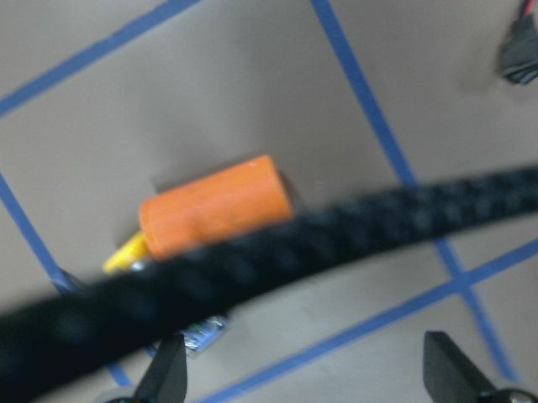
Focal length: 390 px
In my own camera frame, to point at the yellow cap I have to go up.
The arm's lateral step to align the jaws with the yellow cap is 92 mm left.
The gripper's remaining advance to be level with the yellow cap is 70 mm.
